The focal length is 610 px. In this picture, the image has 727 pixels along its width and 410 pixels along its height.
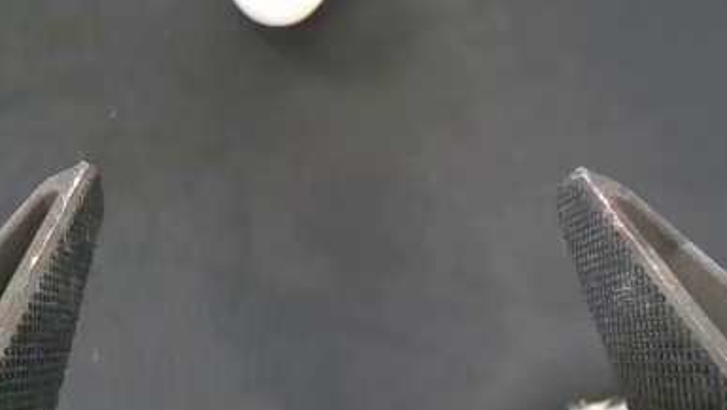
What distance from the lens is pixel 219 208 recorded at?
30.3 cm

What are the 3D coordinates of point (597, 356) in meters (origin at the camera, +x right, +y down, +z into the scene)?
(0.114, 0.075, 0.320)

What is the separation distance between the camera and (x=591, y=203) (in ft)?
0.392

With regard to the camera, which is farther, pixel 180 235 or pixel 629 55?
pixel 629 55

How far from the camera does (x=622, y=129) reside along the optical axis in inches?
13.71

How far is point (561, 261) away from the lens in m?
0.328

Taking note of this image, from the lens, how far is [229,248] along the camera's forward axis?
30.0 cm

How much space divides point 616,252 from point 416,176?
21.6 cm

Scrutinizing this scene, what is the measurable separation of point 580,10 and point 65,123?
286mm

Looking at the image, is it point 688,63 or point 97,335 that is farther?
point 688,63

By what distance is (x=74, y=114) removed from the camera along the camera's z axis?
301 mm

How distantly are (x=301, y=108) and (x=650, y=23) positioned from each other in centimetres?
20.1

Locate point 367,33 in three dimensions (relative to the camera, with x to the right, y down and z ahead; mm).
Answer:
(1, -93, 336)

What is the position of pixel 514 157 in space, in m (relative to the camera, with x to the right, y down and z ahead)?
(0.077, -0.025, 0.335)

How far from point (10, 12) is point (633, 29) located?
1.121 feet

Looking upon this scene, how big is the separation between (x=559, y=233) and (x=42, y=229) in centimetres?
27.9

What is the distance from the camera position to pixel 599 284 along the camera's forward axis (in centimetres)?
11.7

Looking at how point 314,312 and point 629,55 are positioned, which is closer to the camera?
point 314,312

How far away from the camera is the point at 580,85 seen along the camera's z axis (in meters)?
0.349

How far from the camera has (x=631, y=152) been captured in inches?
13.64

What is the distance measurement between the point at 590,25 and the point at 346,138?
5.95 inches
